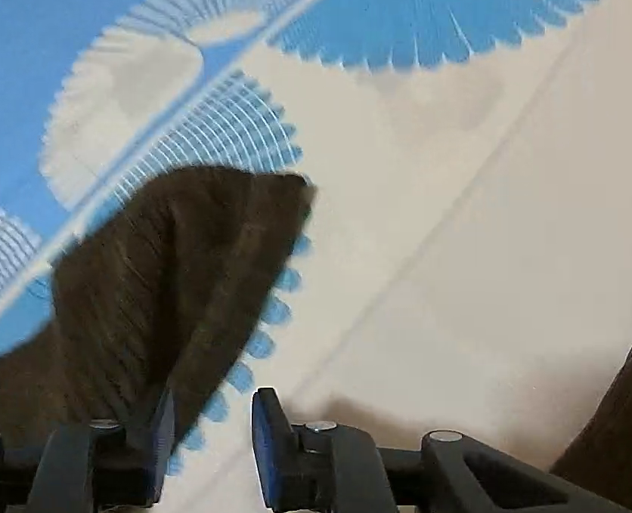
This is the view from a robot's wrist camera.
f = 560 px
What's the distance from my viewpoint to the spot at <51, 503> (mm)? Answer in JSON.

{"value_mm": 65}

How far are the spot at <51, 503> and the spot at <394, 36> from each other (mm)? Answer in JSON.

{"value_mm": 285}

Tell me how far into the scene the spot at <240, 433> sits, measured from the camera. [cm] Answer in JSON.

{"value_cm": 20.9}

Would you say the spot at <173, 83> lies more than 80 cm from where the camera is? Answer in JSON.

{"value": false}

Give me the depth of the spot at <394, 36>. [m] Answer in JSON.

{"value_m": 0.293}

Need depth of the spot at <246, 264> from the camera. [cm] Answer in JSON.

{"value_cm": 21.1}

